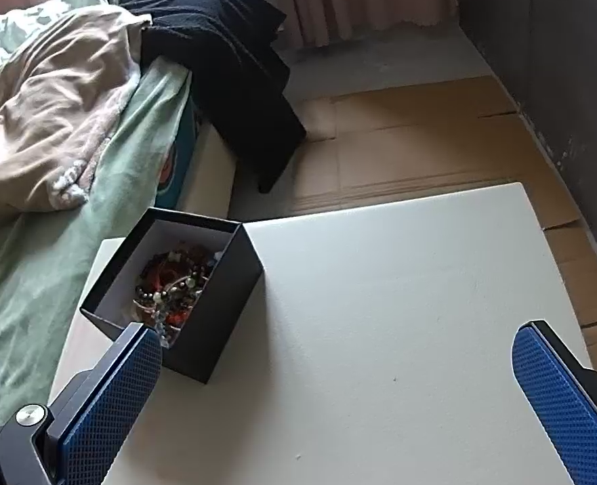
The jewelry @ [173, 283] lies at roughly 34.2 cm from the camera.
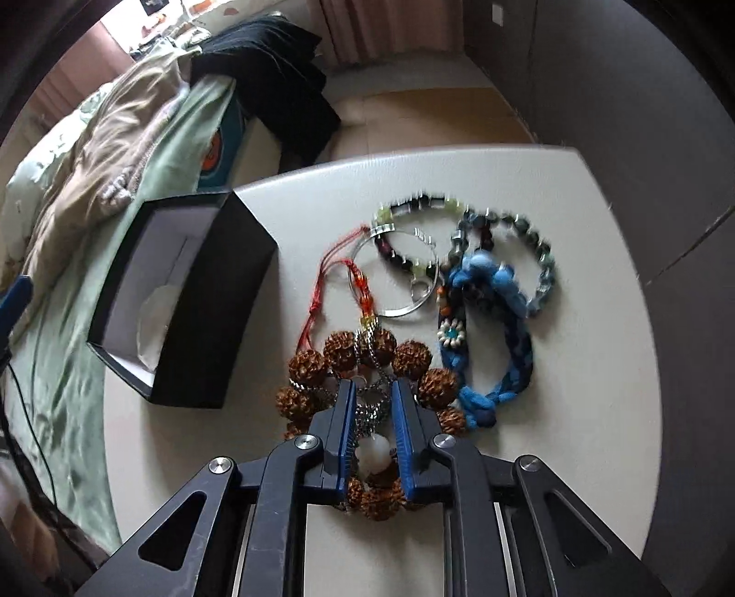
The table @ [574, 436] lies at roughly 11.3 cm from the camera.
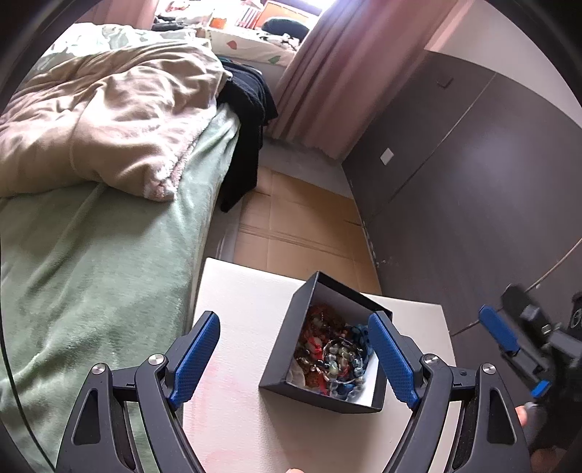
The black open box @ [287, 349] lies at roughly 17.4 cm from the camera.
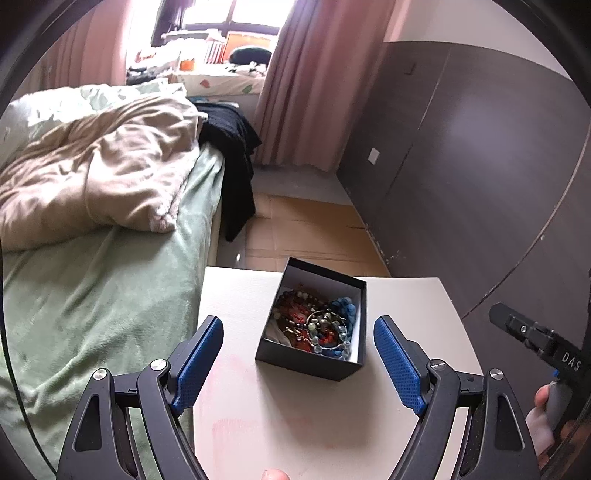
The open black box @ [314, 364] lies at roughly 21.1 cm from the camera.
